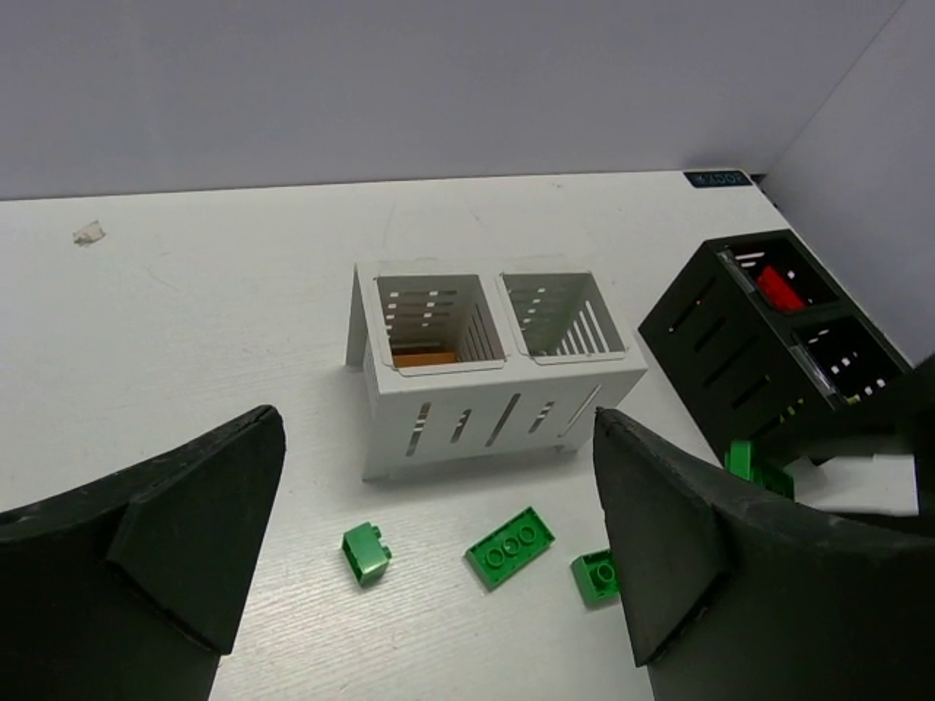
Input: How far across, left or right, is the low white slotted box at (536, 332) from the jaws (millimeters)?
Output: Right 72mm
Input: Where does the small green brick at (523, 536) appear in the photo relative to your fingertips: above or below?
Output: Below
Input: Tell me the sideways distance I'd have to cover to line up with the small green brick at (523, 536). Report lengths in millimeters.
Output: Right 56mm
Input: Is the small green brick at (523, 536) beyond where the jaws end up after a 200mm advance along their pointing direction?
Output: No
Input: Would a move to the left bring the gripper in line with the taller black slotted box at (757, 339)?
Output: No
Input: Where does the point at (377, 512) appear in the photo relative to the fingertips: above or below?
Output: Below
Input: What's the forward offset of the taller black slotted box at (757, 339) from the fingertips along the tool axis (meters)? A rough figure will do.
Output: 0.22m
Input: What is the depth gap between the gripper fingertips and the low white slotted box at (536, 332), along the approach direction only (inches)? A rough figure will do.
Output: 10in
